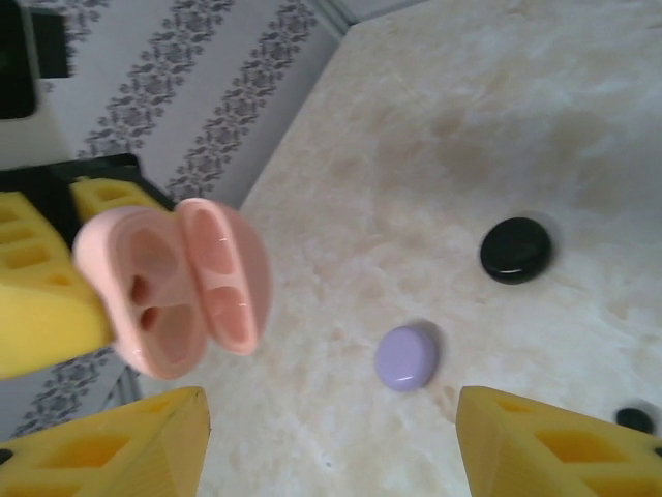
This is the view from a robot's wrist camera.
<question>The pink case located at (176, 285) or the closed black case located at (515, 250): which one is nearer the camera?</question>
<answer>The pink case</answer>
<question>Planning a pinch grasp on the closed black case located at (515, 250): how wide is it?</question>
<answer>Roughly 4.8 cm</answer>
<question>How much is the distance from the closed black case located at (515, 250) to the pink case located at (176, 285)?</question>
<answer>Roughly 23.5 cm</answer>
